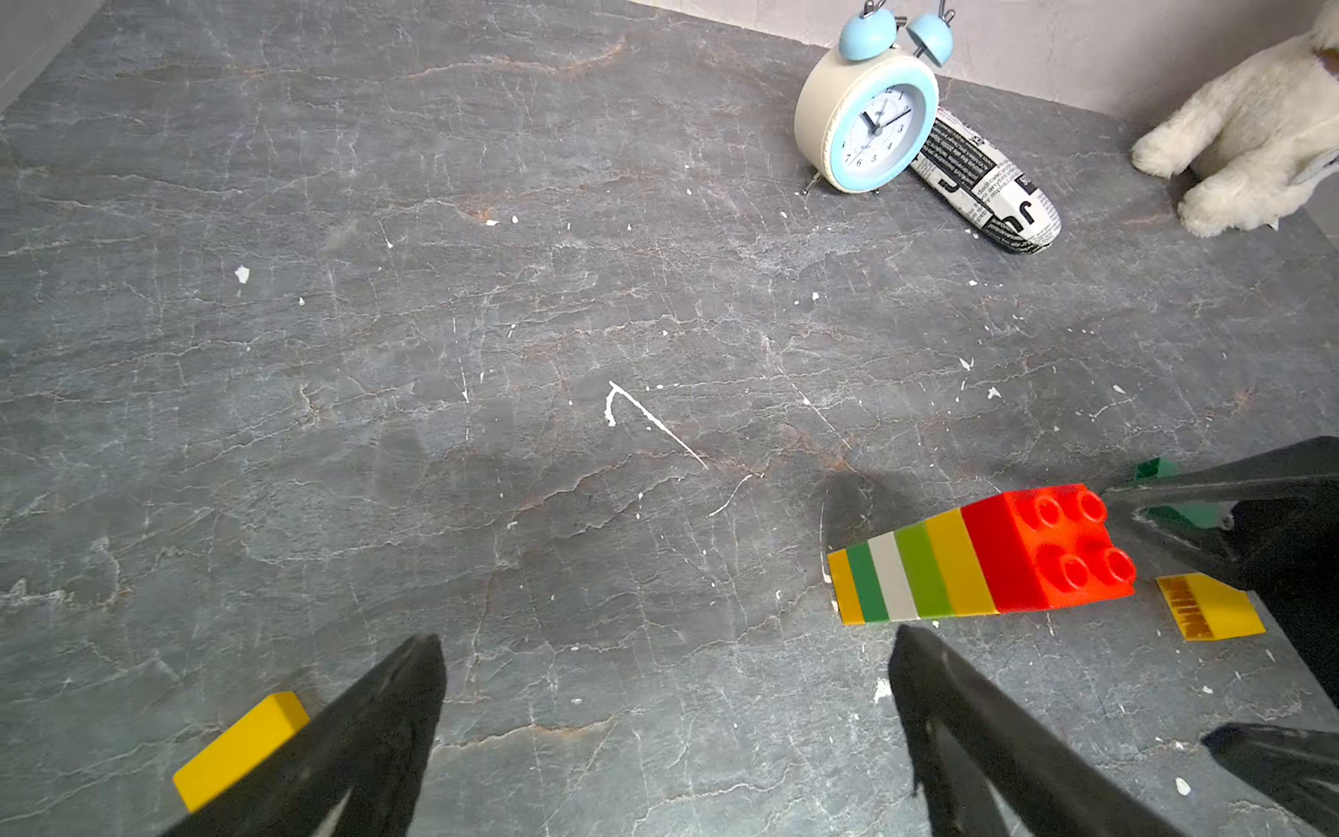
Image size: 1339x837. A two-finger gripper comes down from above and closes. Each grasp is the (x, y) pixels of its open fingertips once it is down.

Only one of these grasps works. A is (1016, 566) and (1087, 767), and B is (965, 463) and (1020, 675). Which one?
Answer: B

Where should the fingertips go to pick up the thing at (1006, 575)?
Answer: [[900, 478], [1100, 663]]

